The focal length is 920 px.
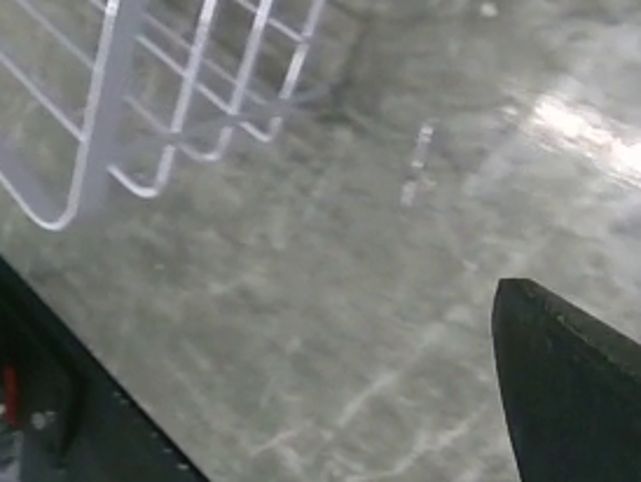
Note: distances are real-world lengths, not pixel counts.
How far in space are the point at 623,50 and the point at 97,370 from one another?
13.35 inches

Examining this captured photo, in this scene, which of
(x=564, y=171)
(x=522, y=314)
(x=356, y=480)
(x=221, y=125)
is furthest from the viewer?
(x=356, y=480)

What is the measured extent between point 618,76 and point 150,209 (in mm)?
243

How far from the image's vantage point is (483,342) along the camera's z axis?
313 mm

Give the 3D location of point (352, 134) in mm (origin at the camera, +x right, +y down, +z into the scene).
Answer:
(11, -39, 338)

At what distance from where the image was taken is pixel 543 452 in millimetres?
125

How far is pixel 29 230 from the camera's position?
530 millimetres

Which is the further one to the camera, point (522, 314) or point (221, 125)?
point (221, 125)

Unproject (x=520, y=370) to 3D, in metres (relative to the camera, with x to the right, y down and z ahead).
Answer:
(0.028, 0.018, 0.135)

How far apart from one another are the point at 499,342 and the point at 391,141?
0.18 m

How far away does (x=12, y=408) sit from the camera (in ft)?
1.84

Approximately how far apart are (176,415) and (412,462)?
0.491ft

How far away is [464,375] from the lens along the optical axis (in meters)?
0.32

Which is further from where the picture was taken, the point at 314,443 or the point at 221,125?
the point at 314,443

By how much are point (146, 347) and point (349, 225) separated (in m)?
0.16

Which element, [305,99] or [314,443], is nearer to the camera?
[305,99]

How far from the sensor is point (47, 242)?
51.6 cm

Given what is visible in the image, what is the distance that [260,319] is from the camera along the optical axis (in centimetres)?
39.3

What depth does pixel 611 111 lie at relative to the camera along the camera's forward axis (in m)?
0.27

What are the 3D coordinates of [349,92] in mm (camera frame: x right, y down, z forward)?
(10, -54, 334)

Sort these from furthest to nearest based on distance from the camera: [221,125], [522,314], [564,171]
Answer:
1. [221,125]
2. [564,171]
3. [522,314]

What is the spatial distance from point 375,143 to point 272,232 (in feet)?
0.23

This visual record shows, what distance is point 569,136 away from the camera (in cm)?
27.7
